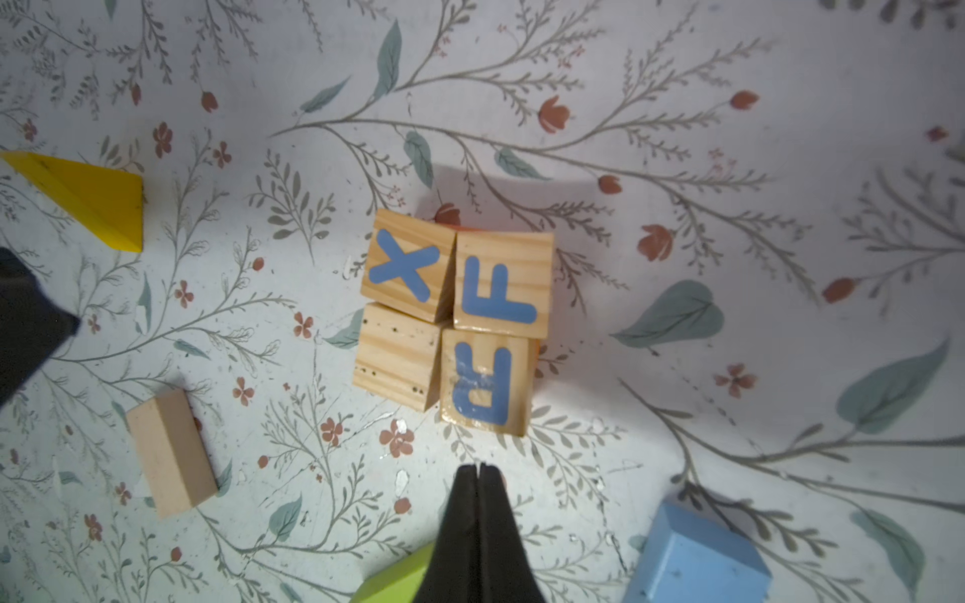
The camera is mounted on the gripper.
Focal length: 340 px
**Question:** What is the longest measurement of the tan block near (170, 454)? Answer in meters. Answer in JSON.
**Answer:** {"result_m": 0.058}

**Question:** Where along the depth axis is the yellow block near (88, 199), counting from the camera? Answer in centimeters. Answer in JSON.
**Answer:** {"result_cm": 17.2}

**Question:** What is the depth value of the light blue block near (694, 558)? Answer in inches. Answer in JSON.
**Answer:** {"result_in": 4.1}

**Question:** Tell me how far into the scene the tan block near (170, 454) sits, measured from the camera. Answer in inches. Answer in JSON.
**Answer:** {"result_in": 7.0}

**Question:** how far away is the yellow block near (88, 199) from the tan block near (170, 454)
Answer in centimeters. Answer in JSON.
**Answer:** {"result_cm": 13.0}

